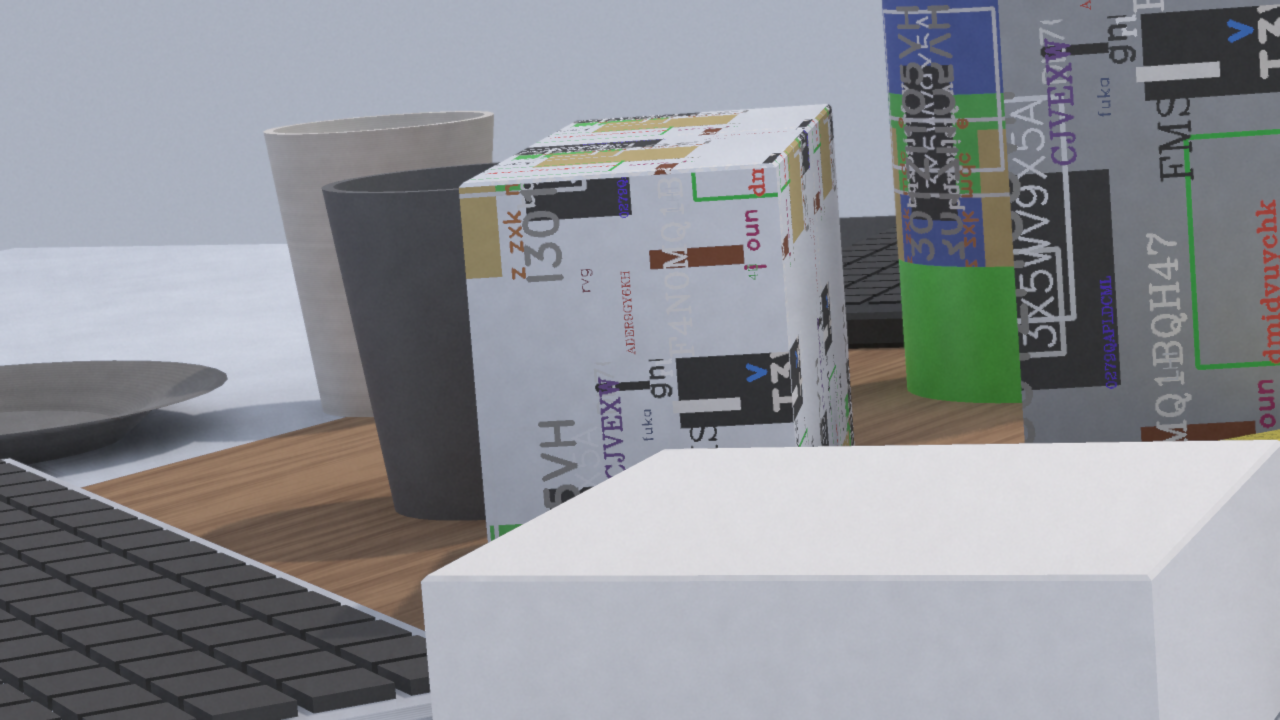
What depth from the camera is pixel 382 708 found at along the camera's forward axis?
62.2cm

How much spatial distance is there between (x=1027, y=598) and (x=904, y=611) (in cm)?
2.0

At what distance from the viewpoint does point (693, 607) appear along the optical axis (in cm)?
55.0

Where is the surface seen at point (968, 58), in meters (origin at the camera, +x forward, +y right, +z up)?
(0.993, 0.094, 0.087)

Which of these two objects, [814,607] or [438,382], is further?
[438,382]

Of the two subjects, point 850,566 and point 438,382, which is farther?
point 438,382

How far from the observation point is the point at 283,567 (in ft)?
2.745

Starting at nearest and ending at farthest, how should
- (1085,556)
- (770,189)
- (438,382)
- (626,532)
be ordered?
1. (1085,556)
2. (626,532)
3. (770,189)
4. (438,382)

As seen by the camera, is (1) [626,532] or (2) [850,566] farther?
(1) [626,532]

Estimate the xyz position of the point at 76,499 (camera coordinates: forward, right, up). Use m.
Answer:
(0.855, -0.139, -0.035)

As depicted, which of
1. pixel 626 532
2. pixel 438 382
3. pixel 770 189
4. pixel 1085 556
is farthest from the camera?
pixel 438 382

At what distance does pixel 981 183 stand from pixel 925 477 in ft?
1.264

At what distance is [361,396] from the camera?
107.0 cm

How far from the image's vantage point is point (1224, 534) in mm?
579

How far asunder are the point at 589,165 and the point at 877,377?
36.9 centimetres

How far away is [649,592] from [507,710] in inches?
1.29

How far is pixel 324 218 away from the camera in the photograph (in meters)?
1.058

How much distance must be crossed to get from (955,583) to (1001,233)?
471 millimetres

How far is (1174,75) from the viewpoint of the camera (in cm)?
77.6

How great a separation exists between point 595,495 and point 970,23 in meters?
0.396

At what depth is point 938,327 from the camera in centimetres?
101.5

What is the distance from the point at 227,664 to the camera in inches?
26.10

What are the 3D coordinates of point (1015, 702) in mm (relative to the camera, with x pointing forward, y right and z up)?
(534, 58, -53)
